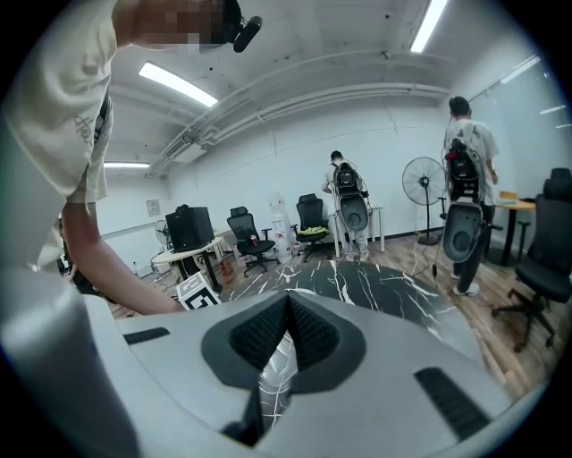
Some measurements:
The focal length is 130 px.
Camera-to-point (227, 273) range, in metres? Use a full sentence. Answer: In this image, the depth of point (227, 273) is roughly 2.22 meters.
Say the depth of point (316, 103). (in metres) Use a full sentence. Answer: Point (316, 103) appears at a camera distance of 1.82 meters.
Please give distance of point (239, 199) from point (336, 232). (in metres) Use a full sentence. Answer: Measured point to point, point (239, 199) and point (336, 232) are 2.24 meters apart.
